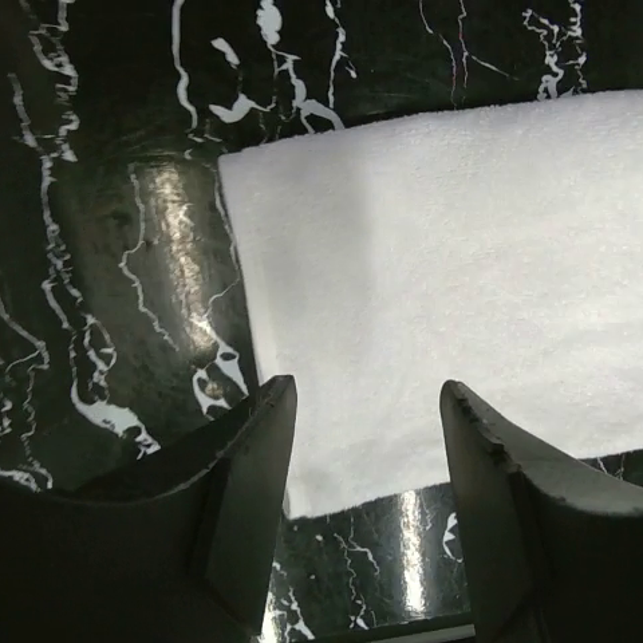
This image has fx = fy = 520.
fingertips to the white towel at (584, 257), forward component along the approach axis only? Answer in m. -> ~0.098 m
How big is the sideways gap from the hand to the white towel at (584, 257), and which way? Answer in m. -> 0.098 m to the right
